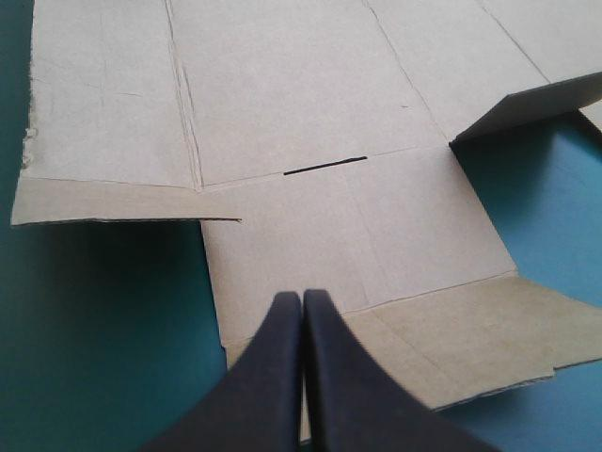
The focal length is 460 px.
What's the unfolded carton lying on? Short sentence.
It's lying on a blue-green surface.
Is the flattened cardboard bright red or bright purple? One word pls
Brown
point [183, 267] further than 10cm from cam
Yes
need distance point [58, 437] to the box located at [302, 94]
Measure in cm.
26.3cm or so.
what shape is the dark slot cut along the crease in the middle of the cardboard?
Thin, straight slit
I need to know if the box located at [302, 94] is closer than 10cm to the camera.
No
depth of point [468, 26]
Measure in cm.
It's roughly 39.7cm from the lens.
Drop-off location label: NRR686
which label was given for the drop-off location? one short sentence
The drop-off location label is NRR686.
